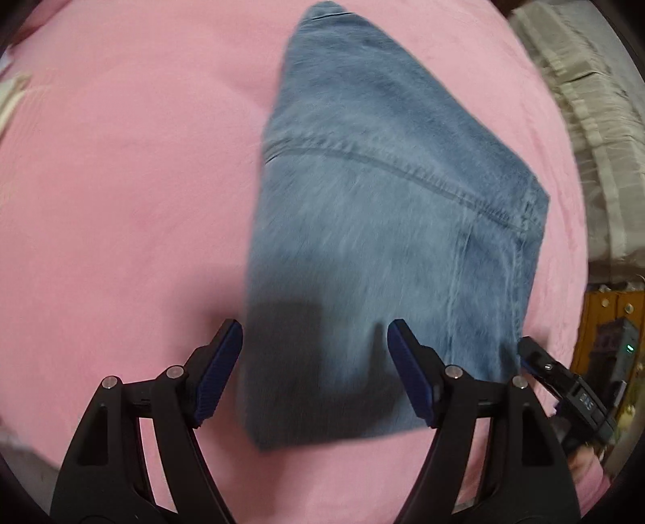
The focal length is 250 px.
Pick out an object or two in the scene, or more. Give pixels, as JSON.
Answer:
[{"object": "folded jeans", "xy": [363, 225]}, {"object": "pink bed cover", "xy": [121, 201]}]

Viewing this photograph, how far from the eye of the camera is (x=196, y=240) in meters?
0.150

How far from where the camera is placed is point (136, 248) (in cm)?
14.1
